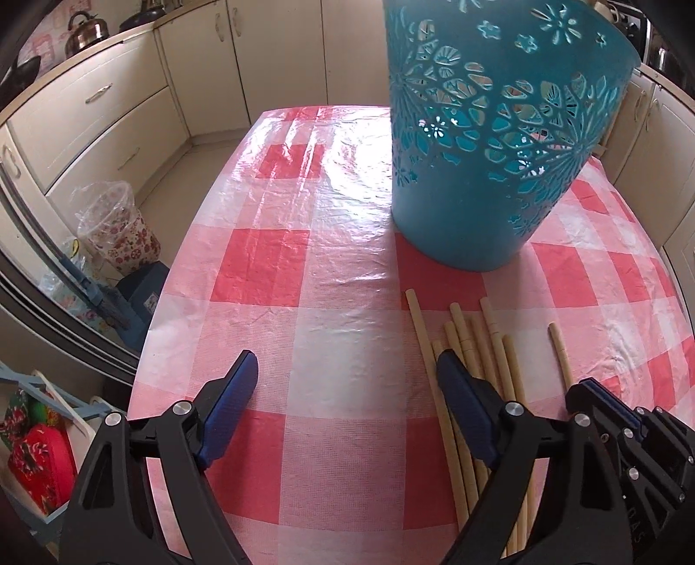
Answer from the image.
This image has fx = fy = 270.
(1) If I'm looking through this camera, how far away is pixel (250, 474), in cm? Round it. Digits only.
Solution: 9
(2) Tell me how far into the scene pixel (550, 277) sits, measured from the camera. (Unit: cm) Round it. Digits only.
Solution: 15
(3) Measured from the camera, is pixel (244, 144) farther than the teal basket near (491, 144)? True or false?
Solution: true
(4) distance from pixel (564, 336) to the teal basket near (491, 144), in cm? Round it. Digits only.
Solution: 13
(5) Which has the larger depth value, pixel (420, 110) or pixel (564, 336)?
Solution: pixel (564, 336)
